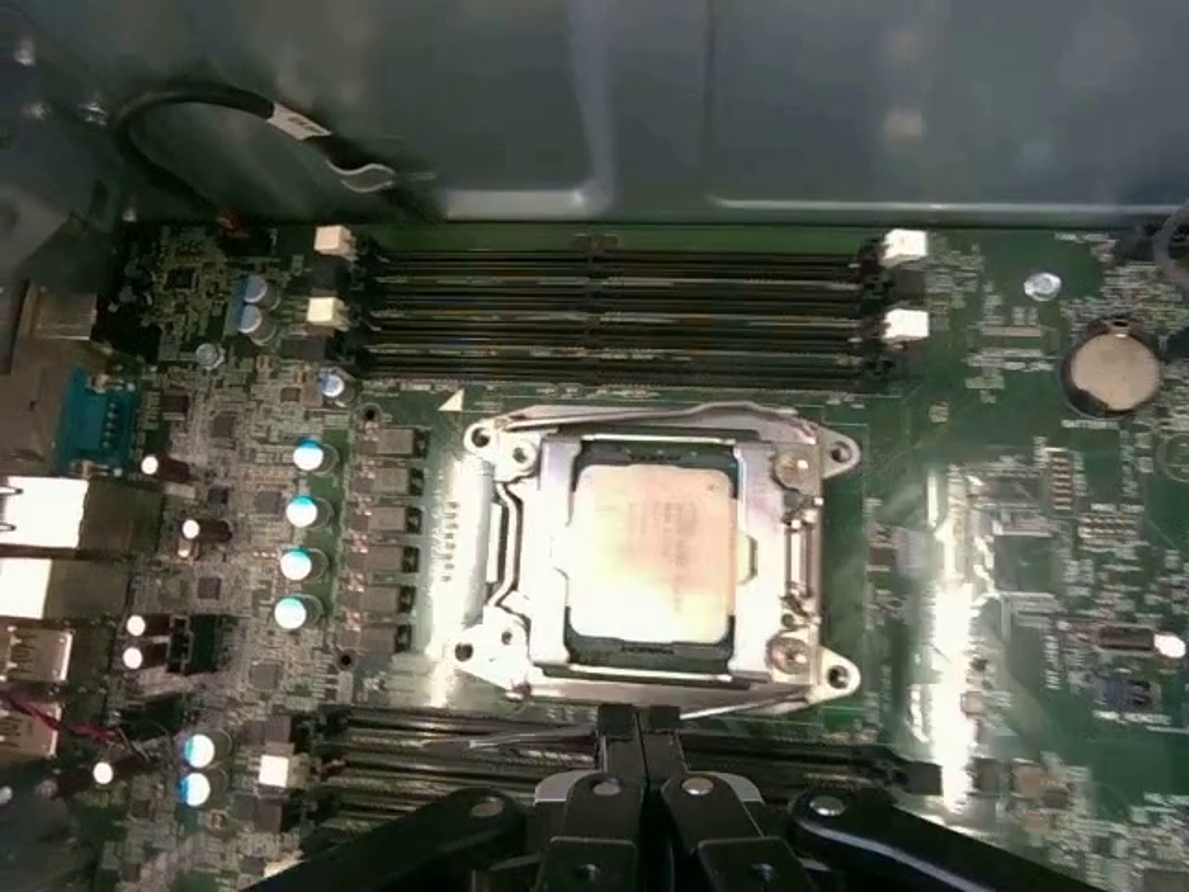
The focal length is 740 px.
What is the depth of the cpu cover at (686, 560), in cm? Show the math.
Actual size: about 9.2 cm
Edge pixels: (457, 560), (820, 560)
Apparent size = 820 - 457 = 363 px
Distance from the camera = focal length * actual size / apparent size = 740 * 9.2 / 363 = 18.8 cm
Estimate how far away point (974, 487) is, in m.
0.185
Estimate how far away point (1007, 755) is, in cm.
17.5
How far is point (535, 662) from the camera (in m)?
0.183
